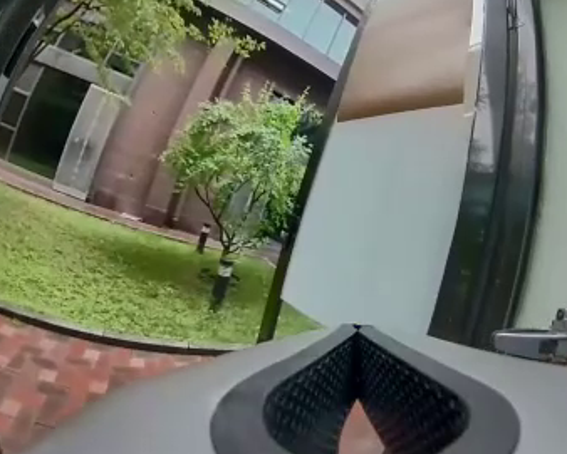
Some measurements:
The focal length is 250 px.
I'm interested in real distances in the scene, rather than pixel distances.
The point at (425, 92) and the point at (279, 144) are 100.6 inches apart.
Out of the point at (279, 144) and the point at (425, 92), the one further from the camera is the point at (279, 144).
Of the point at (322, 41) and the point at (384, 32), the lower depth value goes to the point at (384, 32).
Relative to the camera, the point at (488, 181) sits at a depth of 19.0 inches.
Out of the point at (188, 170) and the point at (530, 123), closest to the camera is the point at (530, 123).
